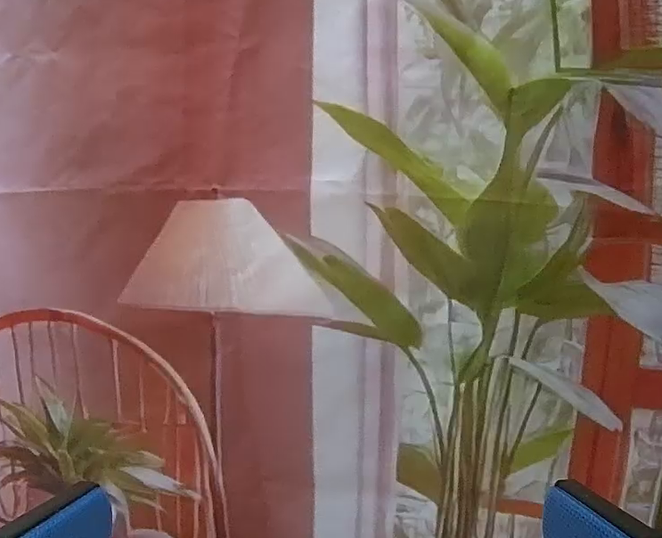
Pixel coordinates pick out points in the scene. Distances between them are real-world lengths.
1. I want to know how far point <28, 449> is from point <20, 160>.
Around 38 cm.
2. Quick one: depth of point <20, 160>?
Around 74 cm.
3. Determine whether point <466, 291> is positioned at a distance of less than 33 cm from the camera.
No.
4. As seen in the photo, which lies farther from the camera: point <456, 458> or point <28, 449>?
Point <28, 449>.
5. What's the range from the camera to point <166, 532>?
Around 79 cm.
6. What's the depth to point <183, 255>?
Around 72 cm.
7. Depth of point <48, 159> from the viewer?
Around 73 cm.
